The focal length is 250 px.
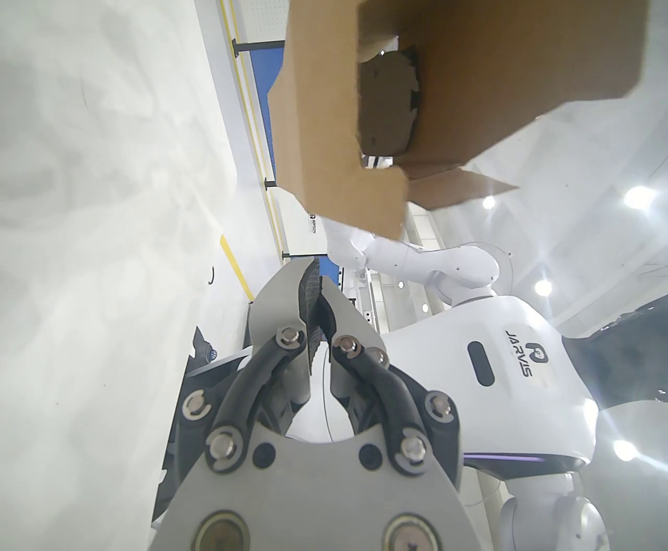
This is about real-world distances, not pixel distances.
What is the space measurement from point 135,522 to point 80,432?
0.440ft

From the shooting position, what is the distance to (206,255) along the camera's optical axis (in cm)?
44.3

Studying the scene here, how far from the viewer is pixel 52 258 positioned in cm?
16.9

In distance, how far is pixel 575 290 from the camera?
3.268 m

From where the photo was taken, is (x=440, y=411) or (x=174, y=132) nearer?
(x=440, y=411)

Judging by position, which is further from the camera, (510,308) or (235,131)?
(235,131)

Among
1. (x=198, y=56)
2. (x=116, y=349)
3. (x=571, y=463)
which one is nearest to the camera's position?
(x=116, y=349)

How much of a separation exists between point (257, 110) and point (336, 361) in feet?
10.689

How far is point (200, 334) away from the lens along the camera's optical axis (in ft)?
2.908

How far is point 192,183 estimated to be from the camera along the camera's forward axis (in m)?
0.386

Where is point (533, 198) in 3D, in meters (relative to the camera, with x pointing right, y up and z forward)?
(3.240, 1.244, 3.604)

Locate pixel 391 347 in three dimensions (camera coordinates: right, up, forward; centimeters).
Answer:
(13.8, -12.9, 47.8)

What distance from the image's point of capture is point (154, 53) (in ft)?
0.907

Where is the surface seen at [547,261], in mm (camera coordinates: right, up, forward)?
(3405, 278, 3564)

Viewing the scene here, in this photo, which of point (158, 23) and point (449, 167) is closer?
point (449, 167)

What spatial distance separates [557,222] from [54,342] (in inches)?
191.74

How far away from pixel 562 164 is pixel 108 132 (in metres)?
4.792

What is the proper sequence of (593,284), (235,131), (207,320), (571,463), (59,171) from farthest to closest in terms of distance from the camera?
1. (593,284)
2. (235,131)
3. (207,320)
4. (571,463)
5. (59,171)

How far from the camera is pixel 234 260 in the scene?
7.231 ft

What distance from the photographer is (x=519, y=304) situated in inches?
17.19

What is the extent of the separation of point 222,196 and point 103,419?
0.431 meters

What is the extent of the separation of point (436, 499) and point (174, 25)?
528 mm

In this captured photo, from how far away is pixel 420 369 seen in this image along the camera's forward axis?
1.386ft
